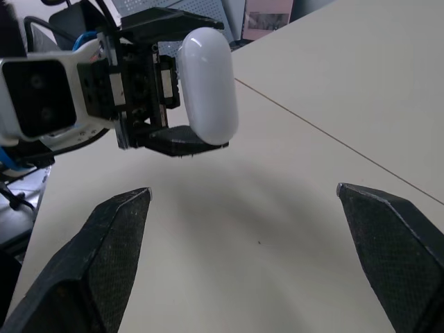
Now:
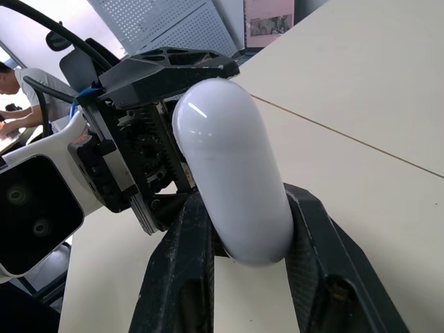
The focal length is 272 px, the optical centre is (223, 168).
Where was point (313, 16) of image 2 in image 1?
[305, 19]
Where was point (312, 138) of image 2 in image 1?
[279, 121]
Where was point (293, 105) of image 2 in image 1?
[270, 92]
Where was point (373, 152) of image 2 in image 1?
[325, 137]
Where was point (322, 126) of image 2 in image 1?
[290, 112]
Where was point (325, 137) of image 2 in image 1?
[290, 121]
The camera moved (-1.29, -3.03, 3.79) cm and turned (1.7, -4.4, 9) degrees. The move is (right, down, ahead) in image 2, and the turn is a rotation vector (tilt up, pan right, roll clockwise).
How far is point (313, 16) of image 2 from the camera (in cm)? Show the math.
Match in image 1: (305, 19)
Lens distortion: small
Corrected for the turn = (305, 19) rotated by (-1.7, 4.4, -9) degrees = (303, 13)
Parallax in x = 303 - 313 = -10 px
Pixels from centre = 303 - 223 = 80 px
Depth = (focal length × move right - pixels from centre × move ahead) / parallax = (272 × (-1.29) - 80 × 3.79) / (-10) = (-350.88 - 303.2) / (-10) = -654.08 / (-10) = 65.4 cm
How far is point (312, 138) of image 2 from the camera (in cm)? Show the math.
Match in image 1: (279, 121)
Lens distortion: small
Corrected for the turn = (279, 121) rotated by (-1.7, 4.4, -9) degrees = (293, 119)
Parallax in x = 293 - 312 = -19 px
Pixels from centre = 293 - 223 = 70 px
Depth = (focal length × move right - pixels from centre × move ahead) / parallax = (272 × (-1.29) - 70 × 3.79) / (-19) = (-350.88 - 265.3) / (-19) = -616.18 / (-19) = 32.4 cm
